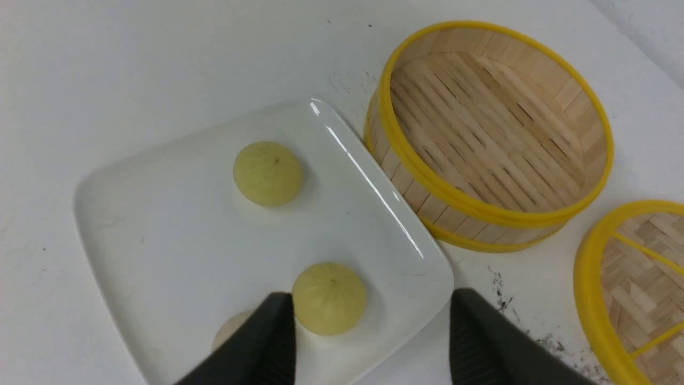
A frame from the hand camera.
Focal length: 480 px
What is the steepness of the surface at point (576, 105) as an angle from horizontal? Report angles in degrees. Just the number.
80
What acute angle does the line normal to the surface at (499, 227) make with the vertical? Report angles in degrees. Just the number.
90
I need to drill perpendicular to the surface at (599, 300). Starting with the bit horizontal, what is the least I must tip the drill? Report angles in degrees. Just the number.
79
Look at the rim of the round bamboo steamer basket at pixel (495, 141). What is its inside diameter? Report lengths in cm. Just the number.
21.3
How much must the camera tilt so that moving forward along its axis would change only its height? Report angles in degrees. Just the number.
32
